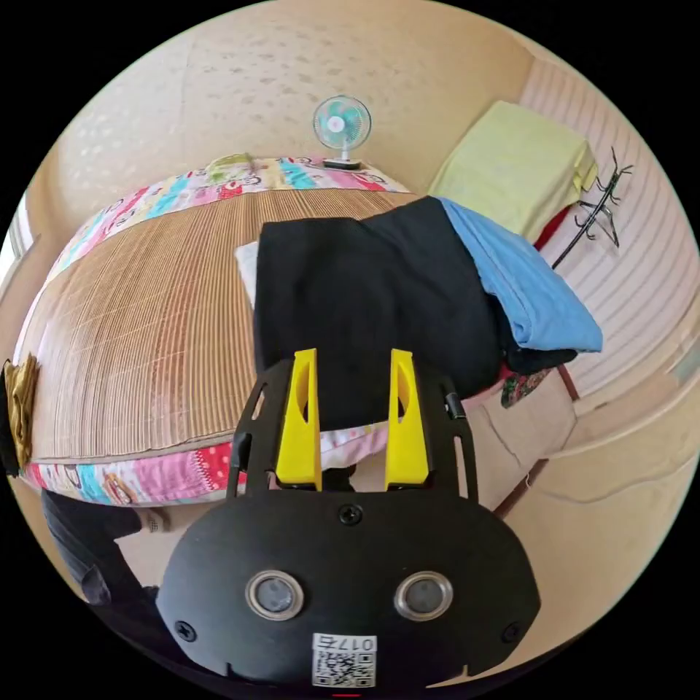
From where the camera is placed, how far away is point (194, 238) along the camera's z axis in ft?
1.236

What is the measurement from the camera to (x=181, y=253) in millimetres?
346

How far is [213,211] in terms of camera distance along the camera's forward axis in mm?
452
